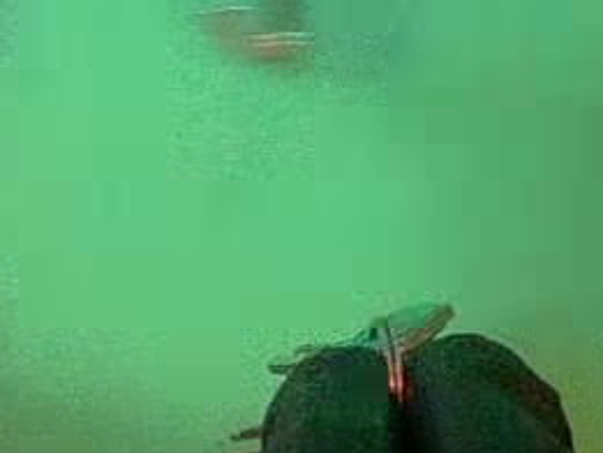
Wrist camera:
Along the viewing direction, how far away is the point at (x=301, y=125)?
Around 15.7 cm

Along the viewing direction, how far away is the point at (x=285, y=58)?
Around 15.4 cm

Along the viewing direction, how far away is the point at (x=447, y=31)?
Around 13.4 cm

